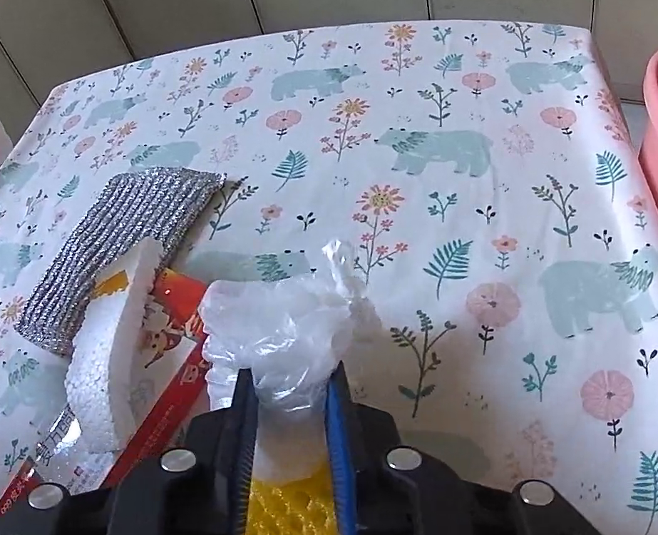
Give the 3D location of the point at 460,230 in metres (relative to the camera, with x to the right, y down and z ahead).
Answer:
(0.062, -0.017, 0.199)

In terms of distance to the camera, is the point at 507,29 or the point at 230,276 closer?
the point at 230,276

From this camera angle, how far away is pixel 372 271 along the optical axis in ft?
0.637

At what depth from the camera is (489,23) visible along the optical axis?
0.287 meters

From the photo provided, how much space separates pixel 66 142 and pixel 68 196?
89 millimetres

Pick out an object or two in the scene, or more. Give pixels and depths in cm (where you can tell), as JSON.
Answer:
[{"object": "silver scouring cloth", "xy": [121, 243]}, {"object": "red carton", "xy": [167, 385], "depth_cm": 14.9}, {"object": "crumpled clear plastic bag", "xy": [289, 321]}, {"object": "floral tablecloth", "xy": [431, 115], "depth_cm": 25.0}]

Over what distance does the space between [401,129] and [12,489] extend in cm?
27.0

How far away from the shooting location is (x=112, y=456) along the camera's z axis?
0.133 metres

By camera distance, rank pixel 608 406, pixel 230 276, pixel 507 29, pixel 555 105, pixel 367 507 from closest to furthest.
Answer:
pixel 367 507 < pixel 608 406 < pixel 230 276 < pixel 555 105 < pixel 507 29

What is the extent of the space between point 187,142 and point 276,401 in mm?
221

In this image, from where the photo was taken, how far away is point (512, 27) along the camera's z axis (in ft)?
0.915

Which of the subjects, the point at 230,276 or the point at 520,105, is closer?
the point at 230,276

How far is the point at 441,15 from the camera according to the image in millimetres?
852

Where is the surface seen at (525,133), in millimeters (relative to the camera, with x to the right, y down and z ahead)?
(115, -76, 228)

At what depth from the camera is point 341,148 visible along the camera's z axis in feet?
0.811

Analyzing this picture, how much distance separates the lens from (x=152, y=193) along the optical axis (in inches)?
9.59

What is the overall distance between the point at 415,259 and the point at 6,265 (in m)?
0.269

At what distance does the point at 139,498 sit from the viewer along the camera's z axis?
2.54 inches
